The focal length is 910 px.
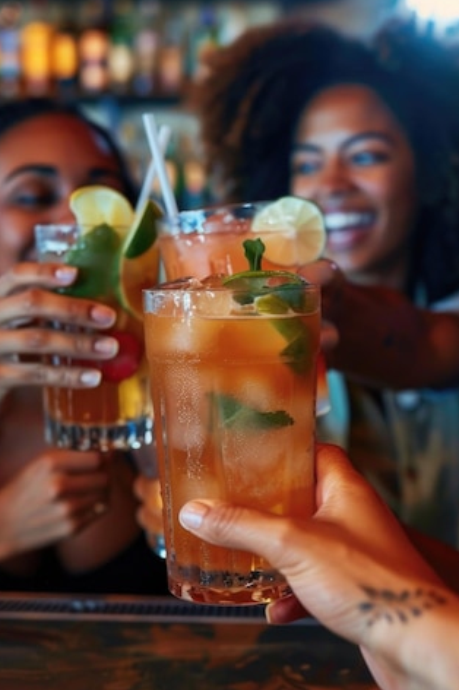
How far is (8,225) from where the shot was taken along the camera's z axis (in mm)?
1964

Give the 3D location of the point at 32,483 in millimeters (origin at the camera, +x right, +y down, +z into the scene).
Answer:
(-350, 246, 1616)

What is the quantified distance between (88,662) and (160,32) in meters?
3.73

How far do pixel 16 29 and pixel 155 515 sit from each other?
3.46 metres

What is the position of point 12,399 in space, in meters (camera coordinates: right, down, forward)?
(-0.48, 0.12, 2.00)

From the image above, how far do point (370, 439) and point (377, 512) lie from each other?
1544 millimetres

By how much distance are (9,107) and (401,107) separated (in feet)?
3.33

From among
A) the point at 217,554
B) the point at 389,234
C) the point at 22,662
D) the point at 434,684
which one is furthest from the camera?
the point at 389,234

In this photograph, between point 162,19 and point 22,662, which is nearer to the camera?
point 22,662

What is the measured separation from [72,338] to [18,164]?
85 centimetres

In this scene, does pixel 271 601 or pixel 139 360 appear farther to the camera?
pixel 139 360

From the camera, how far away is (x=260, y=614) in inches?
48.6

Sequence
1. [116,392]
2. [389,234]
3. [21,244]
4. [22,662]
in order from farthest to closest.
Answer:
[389,234]
[21,244]
[116,392]
[22,662]

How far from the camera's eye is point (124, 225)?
1250 mm

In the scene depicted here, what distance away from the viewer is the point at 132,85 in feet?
13.7

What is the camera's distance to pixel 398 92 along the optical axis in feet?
7.94

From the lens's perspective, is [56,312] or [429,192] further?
[429,192]

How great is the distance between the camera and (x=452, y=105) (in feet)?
8.03

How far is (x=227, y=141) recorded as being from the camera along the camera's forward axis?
254cm

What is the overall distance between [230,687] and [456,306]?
4.49 feet

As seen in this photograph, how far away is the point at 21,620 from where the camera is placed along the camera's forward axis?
1.22m

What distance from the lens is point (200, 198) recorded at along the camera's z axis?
3.96 metres

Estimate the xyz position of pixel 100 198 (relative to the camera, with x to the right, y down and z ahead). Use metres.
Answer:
(-0.18, -0.20, 1.25)
